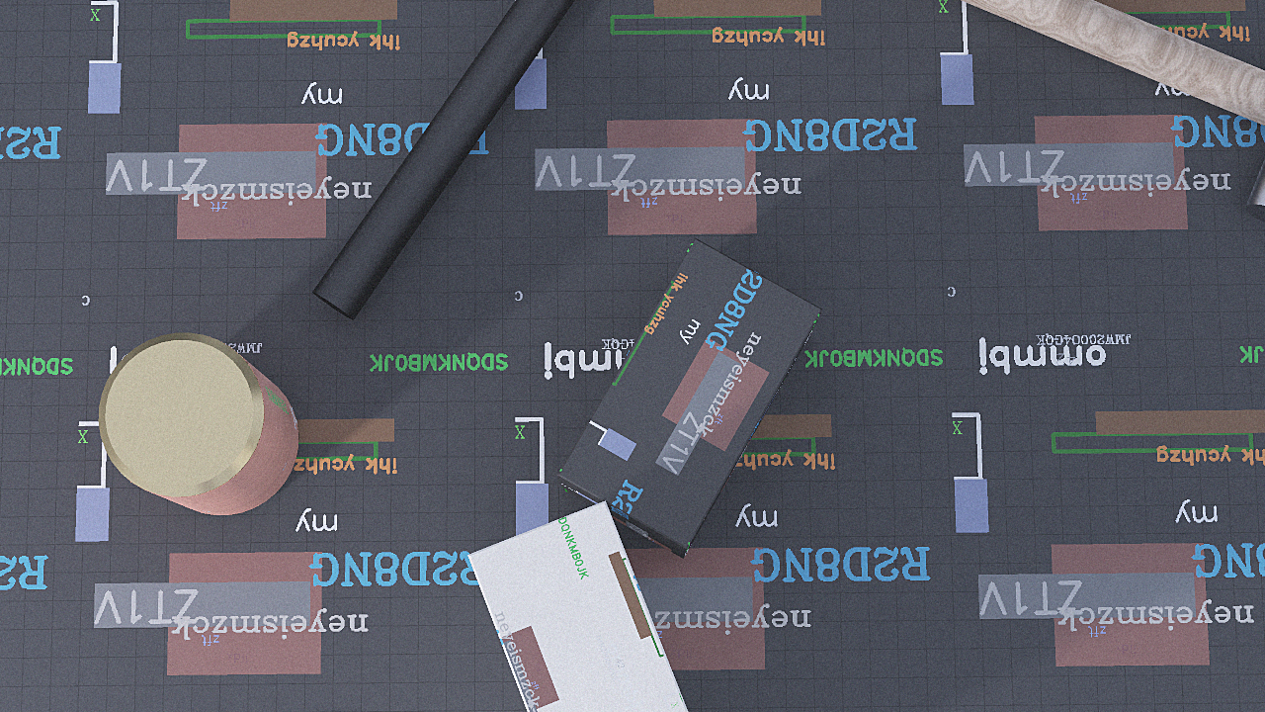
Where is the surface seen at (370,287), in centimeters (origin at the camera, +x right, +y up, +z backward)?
(-12.9, 3.4, -106.8)

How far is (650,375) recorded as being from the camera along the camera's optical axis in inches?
39.55

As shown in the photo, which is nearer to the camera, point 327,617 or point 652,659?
point 652,659

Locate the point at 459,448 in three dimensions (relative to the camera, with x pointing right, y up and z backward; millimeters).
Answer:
(-86, -46, -1075)

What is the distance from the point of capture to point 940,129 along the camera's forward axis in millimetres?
1099

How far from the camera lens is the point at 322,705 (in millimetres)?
1056

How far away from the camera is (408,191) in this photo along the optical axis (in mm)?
1068

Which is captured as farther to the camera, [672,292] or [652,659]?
[672,292]

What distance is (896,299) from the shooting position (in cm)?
108.6

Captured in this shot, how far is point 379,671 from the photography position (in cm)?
105.8

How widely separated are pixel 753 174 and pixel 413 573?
26.2cm

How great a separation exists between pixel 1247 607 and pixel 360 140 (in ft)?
1.631

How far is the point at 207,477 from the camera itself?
0.962 m

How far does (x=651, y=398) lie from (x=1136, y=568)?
0.853 feet

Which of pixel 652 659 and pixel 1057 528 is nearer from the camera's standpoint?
pixel 652 659

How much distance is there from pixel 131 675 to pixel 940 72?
50.2 cm

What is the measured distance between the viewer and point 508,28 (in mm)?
1082

